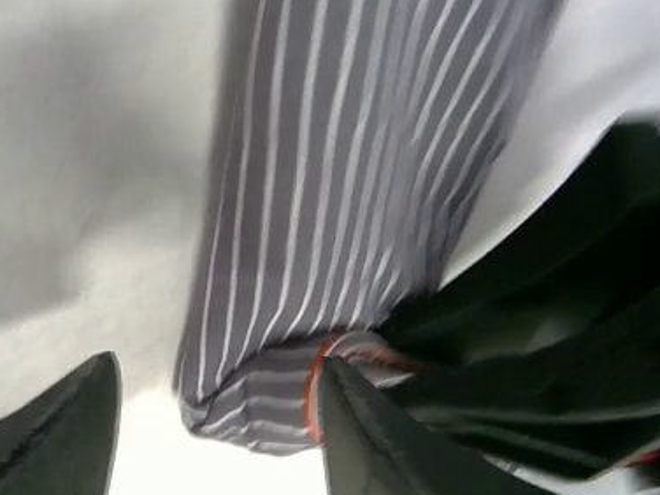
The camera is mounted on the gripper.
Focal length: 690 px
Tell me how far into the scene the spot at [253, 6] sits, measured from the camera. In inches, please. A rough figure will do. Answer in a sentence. From where the picture was taken, the spot at [253, 6] is about 6 in away.
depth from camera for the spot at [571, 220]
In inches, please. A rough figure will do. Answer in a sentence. The camera is separated from the spot at [571, 220] by 7 in.
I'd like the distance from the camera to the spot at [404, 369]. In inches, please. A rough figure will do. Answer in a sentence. The spot at [404, 369] sits 8 in from the camera.
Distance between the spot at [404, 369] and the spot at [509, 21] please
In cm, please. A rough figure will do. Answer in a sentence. The spot at [404, 369] and the spot at [509, 21] sit about 10 cm from each other.
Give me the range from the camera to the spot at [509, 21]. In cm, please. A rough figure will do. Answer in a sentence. The spot at [509, 21] appears at a camera distance of 18 cm.
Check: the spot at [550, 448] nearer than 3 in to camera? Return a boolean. False
